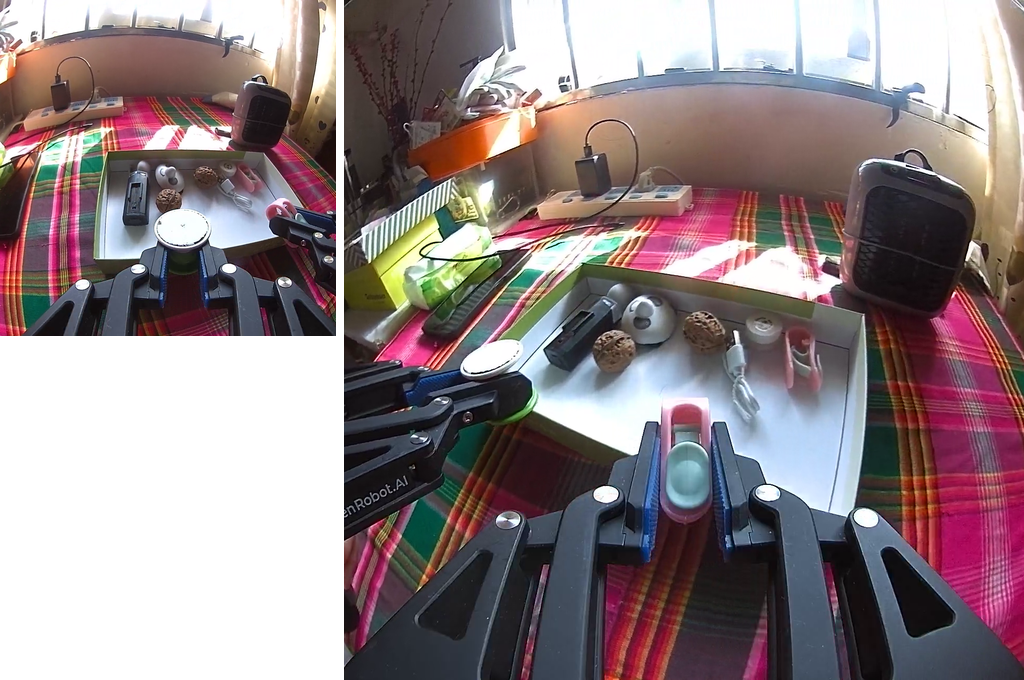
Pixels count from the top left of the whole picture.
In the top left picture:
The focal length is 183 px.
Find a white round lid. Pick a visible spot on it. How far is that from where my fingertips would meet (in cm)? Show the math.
Where the fingertips would meet: at (181, 234), depth ≈ 13.1 cm
White round lid: at (182, 228), depth ≈ 10.4 cm
Ahead = object depth - fingertip depth = 10.4 - 13.1 = -2.7 cm
Right of the fingertips ≈ 0.1 cm
Down from the fingertips ≈ -1.1 cm
Total distance = √(ahead² + right² + down²) = √((-2.7)² + 0.1² + (-1.1)²) = 2.9 cm
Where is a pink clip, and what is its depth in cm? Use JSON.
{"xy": [278, 208], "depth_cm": 14.3}
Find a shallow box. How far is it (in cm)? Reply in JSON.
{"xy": [100, 210], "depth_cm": 16.4}
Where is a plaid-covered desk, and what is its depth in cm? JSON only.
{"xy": [43, 222], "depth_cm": 16.9}
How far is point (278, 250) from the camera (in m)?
0.191
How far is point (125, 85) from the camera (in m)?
0.468
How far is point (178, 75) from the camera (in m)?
0.501
